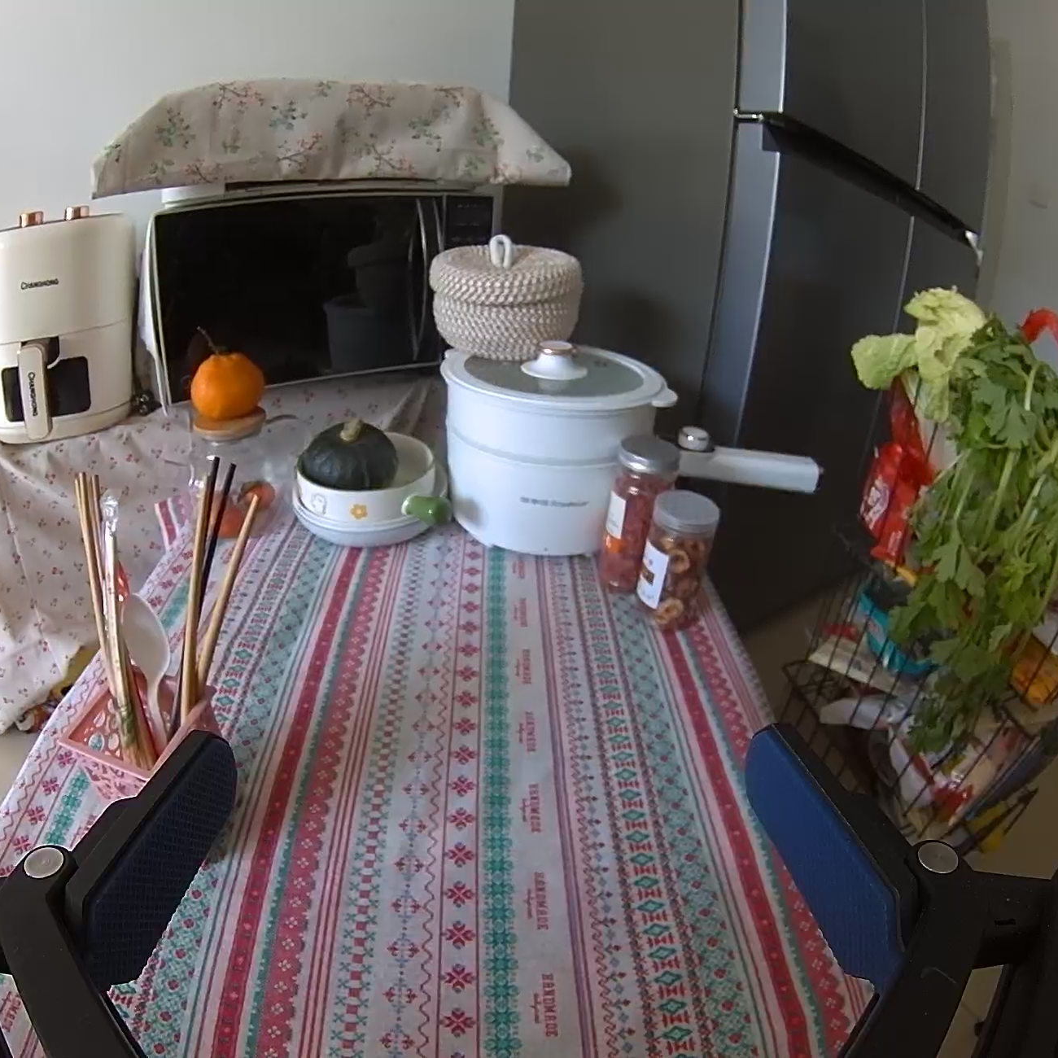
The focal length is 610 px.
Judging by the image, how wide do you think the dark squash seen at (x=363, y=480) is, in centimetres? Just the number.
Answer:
10.7
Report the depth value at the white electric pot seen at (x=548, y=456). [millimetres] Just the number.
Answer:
567
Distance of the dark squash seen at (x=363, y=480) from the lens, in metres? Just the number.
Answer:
0.613
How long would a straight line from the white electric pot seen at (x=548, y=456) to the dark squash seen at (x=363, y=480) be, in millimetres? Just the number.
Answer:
193
